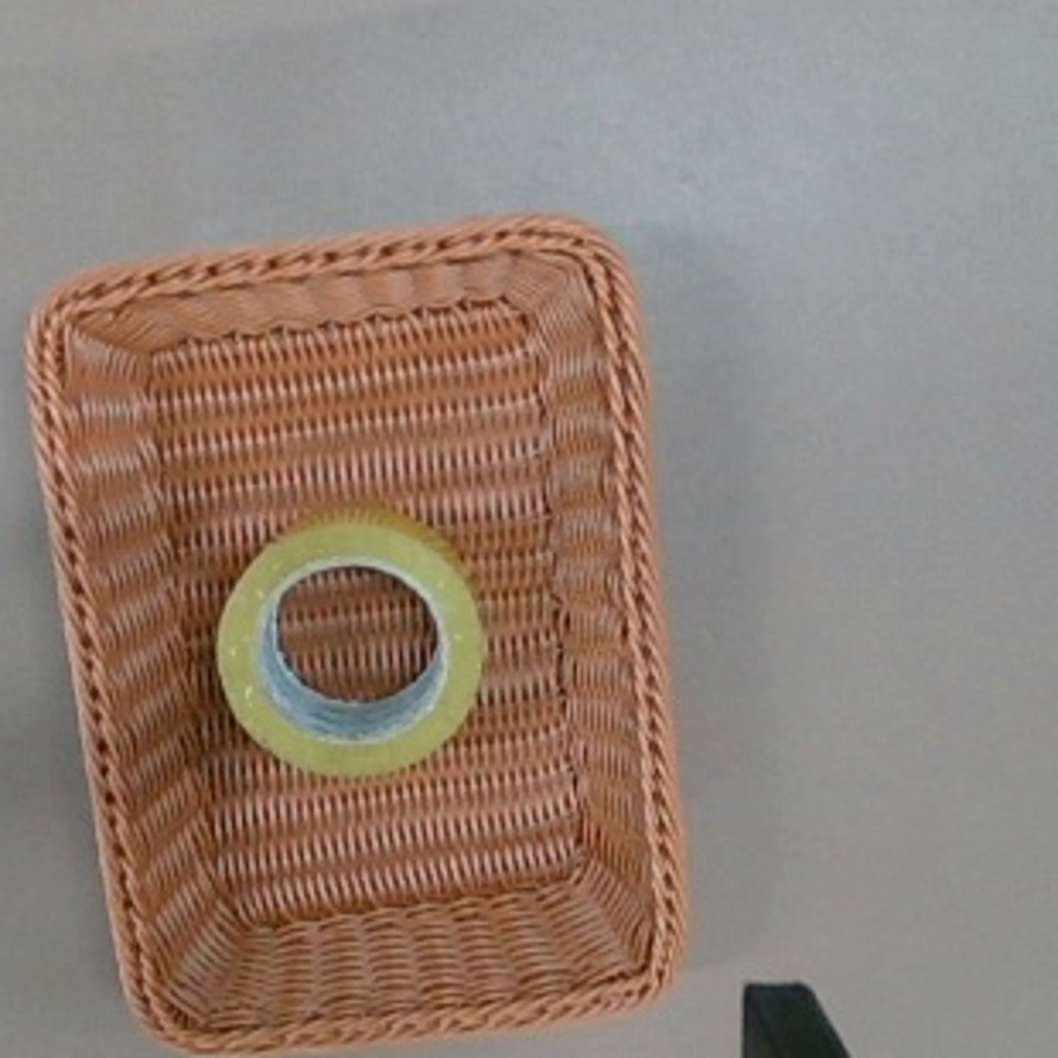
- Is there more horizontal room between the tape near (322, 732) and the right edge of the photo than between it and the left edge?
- yes
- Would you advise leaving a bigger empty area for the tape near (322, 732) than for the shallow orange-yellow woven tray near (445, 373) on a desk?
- no
